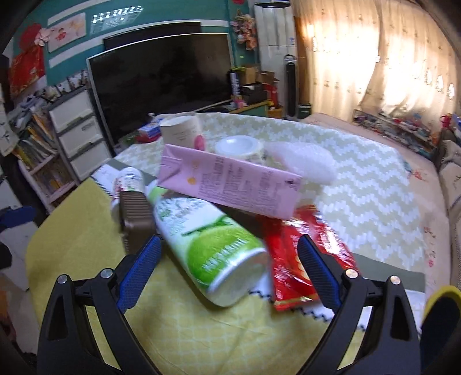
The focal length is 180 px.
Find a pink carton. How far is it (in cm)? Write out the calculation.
Pixel: (212, 177)
Edges: (223, 204), (235, 159)
Size in pixels = √((235 − 223)² + (204 − 159)²) = 47 px
Physical size ≈ 3.8 cm
Distance from the camera = focal length × physical size / size in pixels = 180 × 3.8 / 47 = 14.6 cm
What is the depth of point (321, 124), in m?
1.756
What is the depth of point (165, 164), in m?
0.148
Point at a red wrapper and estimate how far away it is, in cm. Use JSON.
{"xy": [293, 288], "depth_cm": 10.6}
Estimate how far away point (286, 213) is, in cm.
13.9
